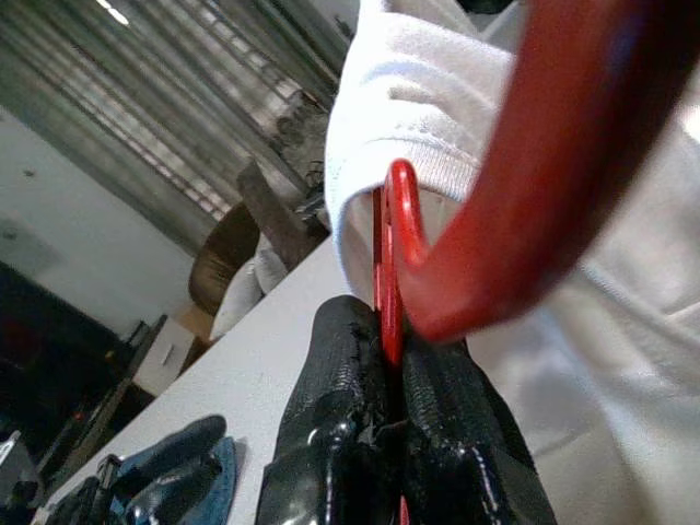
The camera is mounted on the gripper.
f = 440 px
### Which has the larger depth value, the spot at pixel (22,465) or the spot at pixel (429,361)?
I think the spot at pixel (22,465).

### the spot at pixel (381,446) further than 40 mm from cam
yes

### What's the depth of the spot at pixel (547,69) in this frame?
The spot at pixel (547,69) sits about 41 mm away.

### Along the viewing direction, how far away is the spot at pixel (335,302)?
Somewhere near 83 mm.

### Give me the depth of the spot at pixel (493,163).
About 64 mm from the camera.

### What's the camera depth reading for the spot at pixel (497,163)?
It's 63 mm away.

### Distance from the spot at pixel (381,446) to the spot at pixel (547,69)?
approx 50 mm

